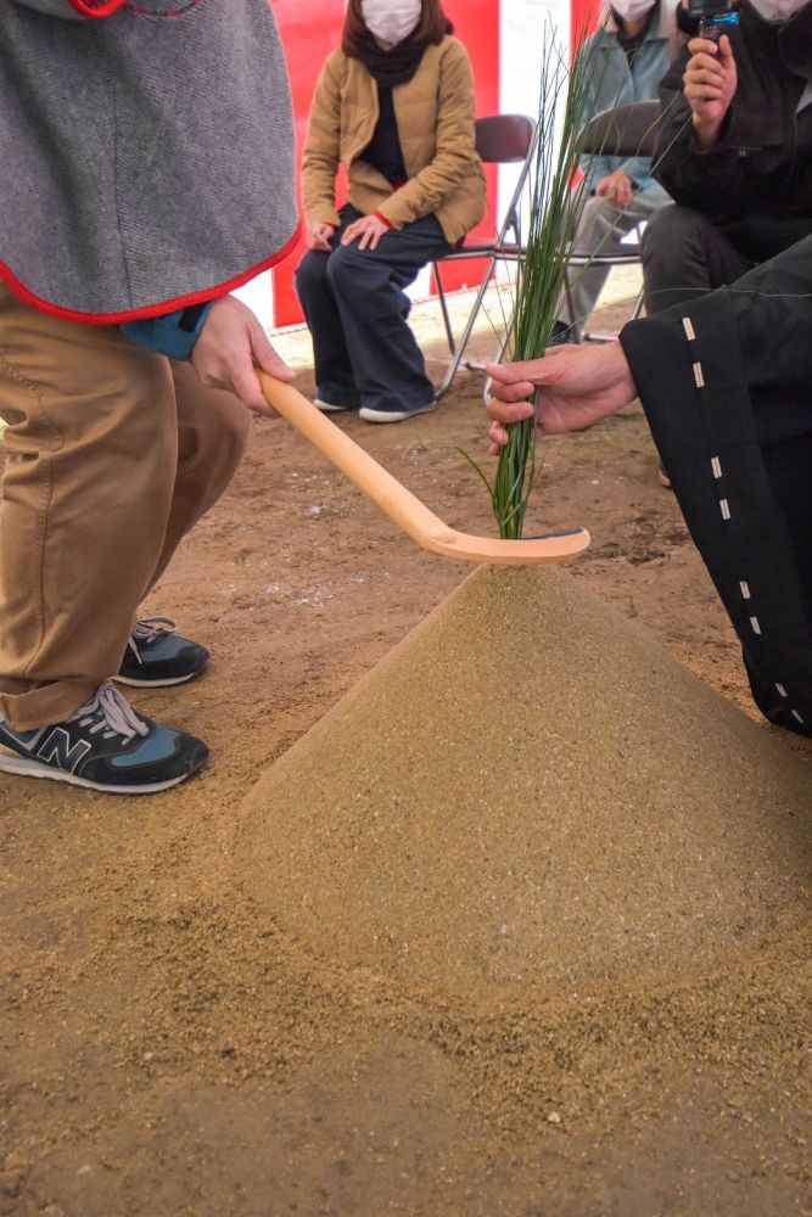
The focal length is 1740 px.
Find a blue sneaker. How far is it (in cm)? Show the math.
Location: (160, 655)
Edge pixels: (124, 656), (208, 655)
Span in pixels = √((208 − 124)² + (656 − 655)²) = 84 px
Physical span ≈ 13.2 cm
Depth = focal length × physical span ÷ span in pixels = 1740 × 13.2 ÷ 84 = 273.4 cm
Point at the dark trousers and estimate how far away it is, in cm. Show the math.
Location: (369, 315)
Edge pixels: (359, 405), (362, 213)
Span in pixels = √((362 − 359)² + (405 − 213)²) = 192 px
Physical span ≈ 46.3 cm
Depth = focal length × physical span ÷ span in pixels = 1740 × 46.3 ÷ 192 = 419.6 cm
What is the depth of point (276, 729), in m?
2.546
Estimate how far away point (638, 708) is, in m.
2.170
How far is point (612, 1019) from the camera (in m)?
2.002
